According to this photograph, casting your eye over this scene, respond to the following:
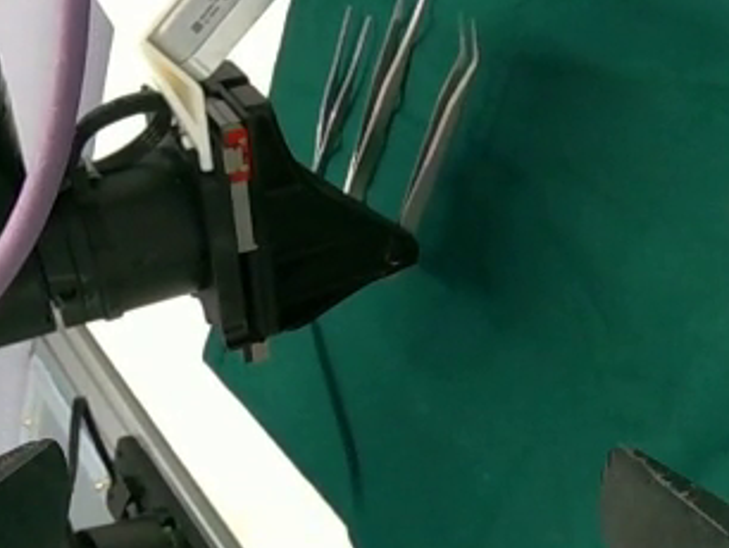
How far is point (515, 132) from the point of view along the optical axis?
38.8 cm

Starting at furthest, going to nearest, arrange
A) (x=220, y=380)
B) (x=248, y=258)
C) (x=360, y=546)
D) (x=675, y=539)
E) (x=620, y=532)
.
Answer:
(x=220, y=380), (x=360, y=546), (x=248, y=258), (x=620, y=532), (x=675, y=539)

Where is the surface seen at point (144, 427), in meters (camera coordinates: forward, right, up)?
(0.662, -0.157, -0.110)

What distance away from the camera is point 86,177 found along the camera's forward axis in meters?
0.333

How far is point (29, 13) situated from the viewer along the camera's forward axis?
699 mm

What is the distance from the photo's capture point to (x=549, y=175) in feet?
1.228

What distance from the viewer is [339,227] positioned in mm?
382

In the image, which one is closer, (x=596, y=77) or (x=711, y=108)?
(x=711, y=108)

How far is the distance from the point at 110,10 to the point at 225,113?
0.048 meters

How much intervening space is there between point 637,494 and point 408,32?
13.14 inches

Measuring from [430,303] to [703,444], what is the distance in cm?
14.7

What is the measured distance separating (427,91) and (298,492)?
0.233 meters

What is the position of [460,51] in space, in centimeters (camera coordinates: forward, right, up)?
(41.0, 4.1, 9.5)

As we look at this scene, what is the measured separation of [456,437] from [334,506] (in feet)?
0.349

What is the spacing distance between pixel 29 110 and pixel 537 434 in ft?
1.695

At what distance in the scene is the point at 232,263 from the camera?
0.342 m

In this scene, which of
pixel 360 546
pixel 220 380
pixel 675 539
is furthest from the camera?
pixel 220 380

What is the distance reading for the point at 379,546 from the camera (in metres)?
0.462

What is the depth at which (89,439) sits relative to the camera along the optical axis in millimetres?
738

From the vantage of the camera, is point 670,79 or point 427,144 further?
point 427,144

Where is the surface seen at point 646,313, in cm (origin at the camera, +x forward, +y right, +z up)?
(33.9, 10.2, -1.4)

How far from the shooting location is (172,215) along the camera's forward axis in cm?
33.5

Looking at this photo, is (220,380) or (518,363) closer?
(518,363)
